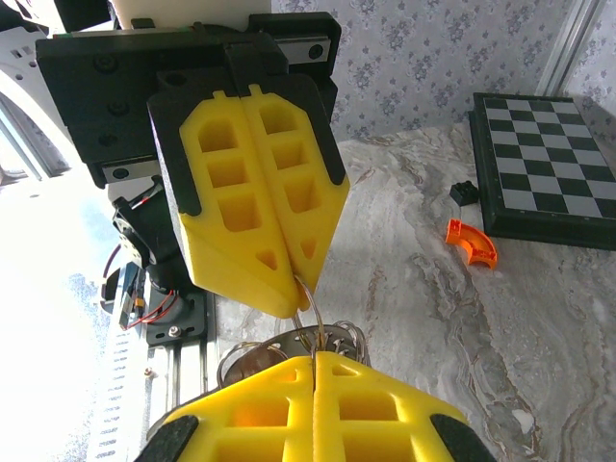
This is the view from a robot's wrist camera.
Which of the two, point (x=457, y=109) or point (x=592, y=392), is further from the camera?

point (x=457, y=109)

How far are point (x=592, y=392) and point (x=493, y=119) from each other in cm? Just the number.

46.9

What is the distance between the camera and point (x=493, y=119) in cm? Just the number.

67.1

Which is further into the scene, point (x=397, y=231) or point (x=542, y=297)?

point (x=397, y=231)

